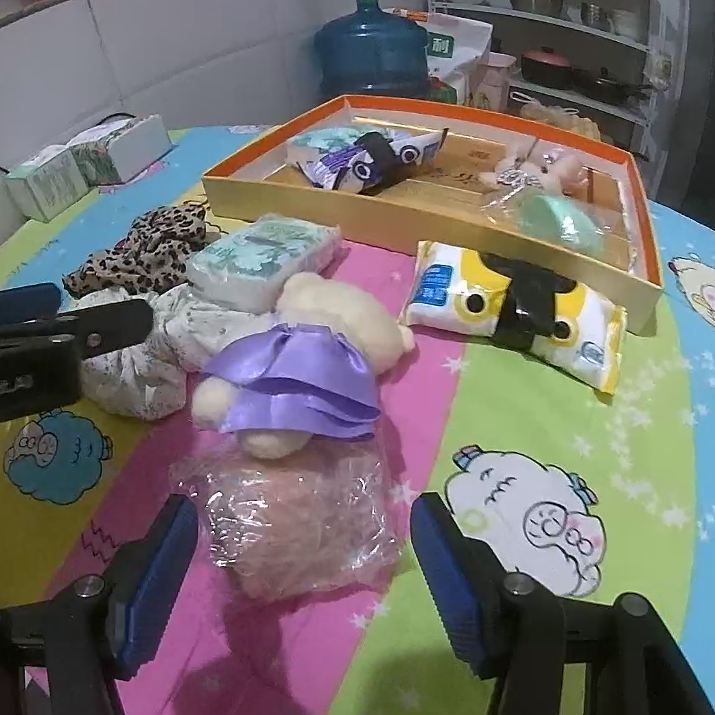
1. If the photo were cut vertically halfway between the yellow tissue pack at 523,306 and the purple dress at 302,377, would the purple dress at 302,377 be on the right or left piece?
Left.
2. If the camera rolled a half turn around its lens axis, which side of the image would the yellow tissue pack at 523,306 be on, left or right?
Left.
